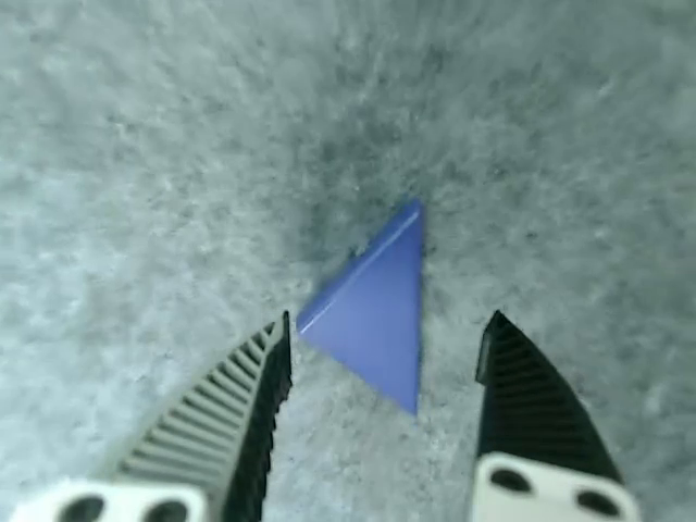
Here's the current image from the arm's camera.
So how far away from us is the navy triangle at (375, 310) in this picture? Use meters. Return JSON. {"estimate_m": 0.135}
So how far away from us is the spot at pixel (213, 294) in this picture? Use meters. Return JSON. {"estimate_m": 0.139}
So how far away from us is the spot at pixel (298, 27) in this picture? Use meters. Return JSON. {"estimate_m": 0.112}
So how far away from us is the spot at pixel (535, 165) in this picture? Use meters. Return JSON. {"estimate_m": 0.128}
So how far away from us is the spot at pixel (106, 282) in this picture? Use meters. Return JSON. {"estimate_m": 0.136}
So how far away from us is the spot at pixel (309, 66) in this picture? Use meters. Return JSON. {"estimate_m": 0.115}
